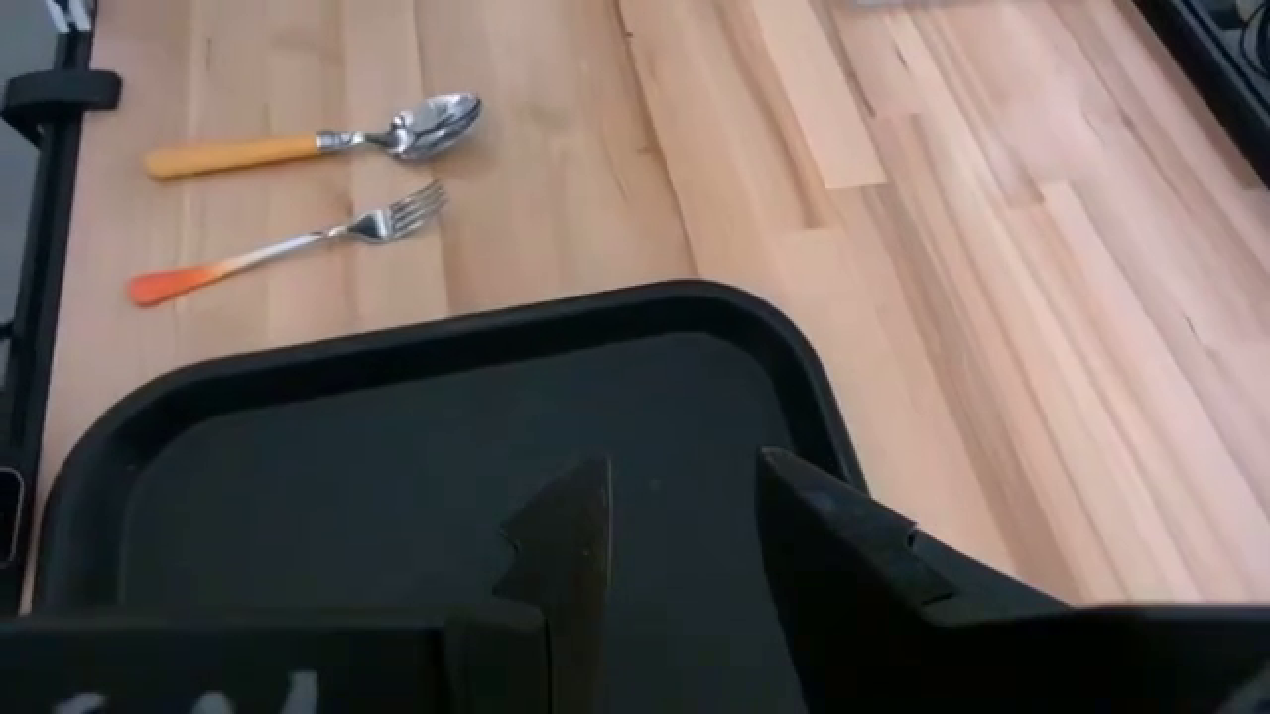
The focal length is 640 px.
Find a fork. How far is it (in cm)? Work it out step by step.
Position in the image: (381, 227)
Opposite edges: (131, 301), (445, 201)
Size in pixels = sqrt((445 - 131)**2 + (301 - 201)**2) = 330 px
Actual size ~ 17.1 cm
Depth = focal length * actual size / size in pixels = 640 * 17.1 / 330 = 33.2 cm
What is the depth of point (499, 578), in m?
0.062
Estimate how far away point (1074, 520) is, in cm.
32.5
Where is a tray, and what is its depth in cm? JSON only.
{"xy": [302, 476], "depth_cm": 30.3}
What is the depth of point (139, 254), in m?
0.346
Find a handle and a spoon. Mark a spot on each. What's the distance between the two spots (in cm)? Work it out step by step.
Handle: at (173, 161), depth ~ 36.3 cm
Spoon: at (429, 127), depth ~ 38.0 cm
Gap in the image plane ~ 14.4 cm
Depth gap = 38.0 - 36.3 = 1.7 cm
Straight-line distance = sqrt(gap in the image plane**2 + depth gap**2) = sqrt(14.4**2 + 1.7**2) = 14.5 cm
